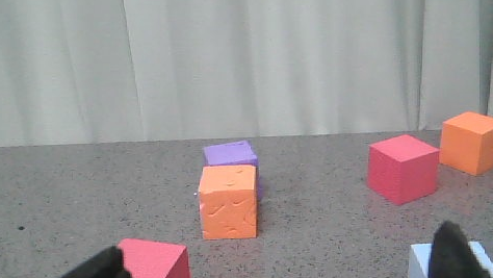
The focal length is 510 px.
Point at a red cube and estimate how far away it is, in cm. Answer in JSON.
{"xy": [403, 165], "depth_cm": 59.8}
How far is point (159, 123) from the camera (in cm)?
82.1
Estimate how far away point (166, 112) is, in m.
0.81
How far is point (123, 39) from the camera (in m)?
0.76
